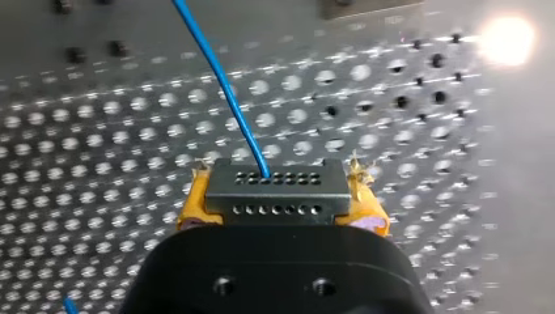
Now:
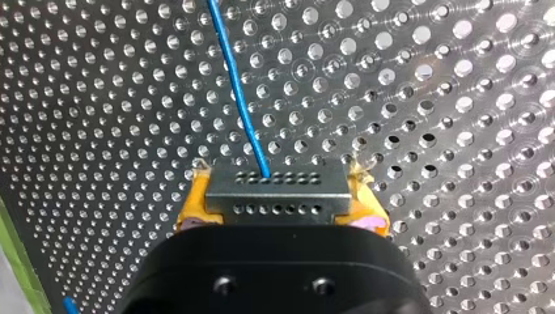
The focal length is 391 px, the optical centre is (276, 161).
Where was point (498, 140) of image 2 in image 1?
out of view
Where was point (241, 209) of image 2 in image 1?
moved
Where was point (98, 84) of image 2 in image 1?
out of view
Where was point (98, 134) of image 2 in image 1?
out of view
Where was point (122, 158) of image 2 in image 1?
out of view
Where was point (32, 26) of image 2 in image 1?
out of view
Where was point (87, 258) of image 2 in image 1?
out of view
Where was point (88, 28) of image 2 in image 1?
out of view
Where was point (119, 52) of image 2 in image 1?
out of view
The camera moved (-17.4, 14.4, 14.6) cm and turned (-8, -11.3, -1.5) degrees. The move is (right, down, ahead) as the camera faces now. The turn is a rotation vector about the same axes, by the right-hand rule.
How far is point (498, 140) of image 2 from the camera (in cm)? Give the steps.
Match in image 1: out of view, so can't triangulate
Depth by eye ≈ 22.0 cm
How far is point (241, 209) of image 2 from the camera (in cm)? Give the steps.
Match in image 1: it moved, so can't triangulate
Depth by eye ≈ 11.9 cm
